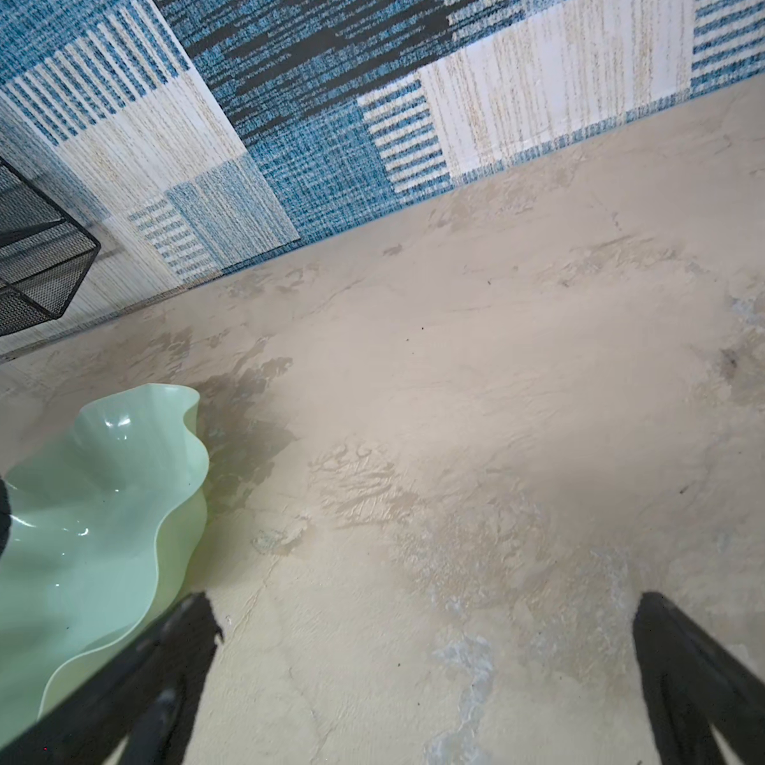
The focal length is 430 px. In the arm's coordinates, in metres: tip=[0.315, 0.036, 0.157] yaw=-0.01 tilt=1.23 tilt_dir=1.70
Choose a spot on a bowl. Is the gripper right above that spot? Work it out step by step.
Bowl: pixel (106, 495)
Spot straight below the gripper: (538, 710)
Offset right in the image: about -0.344 m
Offset up in the image: about 0.157 m
Image right, in the arm's axes = (cos(yaw), sin(yaw)) = (cos(-0.01), sin(-0.01)) = (1.000, -0.010)
Image up, in the arm's axes = (-sin(yaw), cos(yaw)) = (0.010, 1.000)
Move = offset right * image right + offset up * image up = -0.344 * (1.000, -0.010) + 0.157 * (0.010, 1.000) = (-0.342, 0.160) m
Goal = tip + move = (0.315, 0.036) + (-0.342, 0.160) = (-0.027, 0.196) m
Length of the move = sqrt((-0.342)^2 + 0.160^2) = 0.378 m
Lined up (within 0.02 m)? 0.378 >= 0.02, so no
